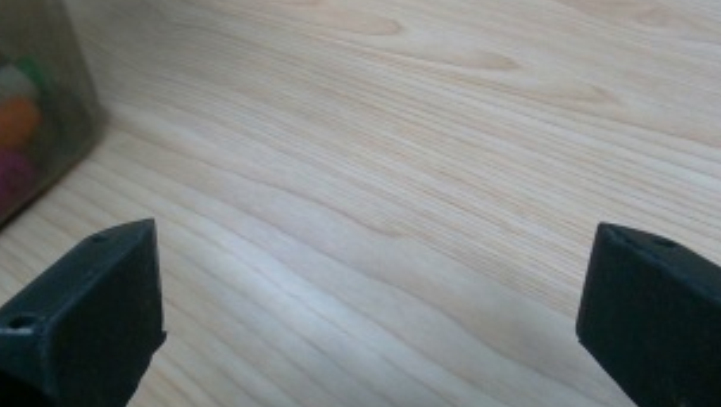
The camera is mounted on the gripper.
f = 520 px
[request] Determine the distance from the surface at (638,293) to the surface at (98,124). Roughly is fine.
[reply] approximately 18 centimetres
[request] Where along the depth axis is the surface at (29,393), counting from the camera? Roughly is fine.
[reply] approximately 6 centimetres
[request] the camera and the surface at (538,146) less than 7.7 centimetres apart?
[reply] no
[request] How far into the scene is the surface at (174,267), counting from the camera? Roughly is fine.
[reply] approximately 15 centimetres
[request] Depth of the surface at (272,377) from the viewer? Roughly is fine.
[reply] approximately 13 centimetres
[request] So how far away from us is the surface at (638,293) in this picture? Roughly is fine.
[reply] approximately 8 centimetres
